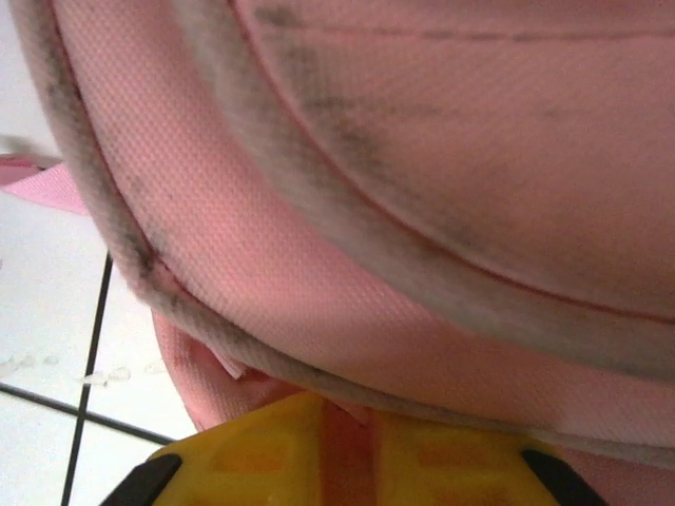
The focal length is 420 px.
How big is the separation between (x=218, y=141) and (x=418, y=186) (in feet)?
0.100

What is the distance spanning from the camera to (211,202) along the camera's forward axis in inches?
2.50

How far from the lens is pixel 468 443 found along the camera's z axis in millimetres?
67

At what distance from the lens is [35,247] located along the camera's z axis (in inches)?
7.38

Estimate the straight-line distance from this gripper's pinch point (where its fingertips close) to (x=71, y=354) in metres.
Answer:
0.146

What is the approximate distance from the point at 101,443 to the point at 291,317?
156mm

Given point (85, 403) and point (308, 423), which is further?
point (85, 403)

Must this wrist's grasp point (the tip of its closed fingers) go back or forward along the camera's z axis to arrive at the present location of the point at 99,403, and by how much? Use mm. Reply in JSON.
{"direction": "forward", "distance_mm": 81}

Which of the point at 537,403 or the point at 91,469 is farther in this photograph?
the point at 91,469

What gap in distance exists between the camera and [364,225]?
0.202 feet

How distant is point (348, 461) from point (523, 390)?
0.034 meters

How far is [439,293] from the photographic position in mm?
62

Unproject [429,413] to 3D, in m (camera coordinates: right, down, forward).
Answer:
(0.016, 0.027, 0.072)

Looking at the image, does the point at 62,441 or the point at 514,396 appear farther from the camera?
the point at 62,441

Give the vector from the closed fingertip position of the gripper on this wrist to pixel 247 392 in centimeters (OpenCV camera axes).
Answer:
(-2.3, -0.3, 0.3)

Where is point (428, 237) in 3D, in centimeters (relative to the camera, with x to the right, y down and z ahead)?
(1.4, -0.3, 6.2)

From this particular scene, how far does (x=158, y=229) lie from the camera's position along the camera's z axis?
6.6 cm

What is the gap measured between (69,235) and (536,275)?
192 mm

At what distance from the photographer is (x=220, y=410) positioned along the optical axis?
96 mm

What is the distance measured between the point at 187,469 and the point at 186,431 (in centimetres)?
11.6

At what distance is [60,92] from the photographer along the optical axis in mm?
61

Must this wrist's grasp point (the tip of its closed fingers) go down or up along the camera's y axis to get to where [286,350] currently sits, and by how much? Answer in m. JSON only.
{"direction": "up", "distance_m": 0.019}

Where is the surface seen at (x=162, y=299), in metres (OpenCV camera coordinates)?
(-0.028, 0.007, 0.067)

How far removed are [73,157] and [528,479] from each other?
0.081m

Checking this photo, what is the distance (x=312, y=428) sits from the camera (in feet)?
0.238
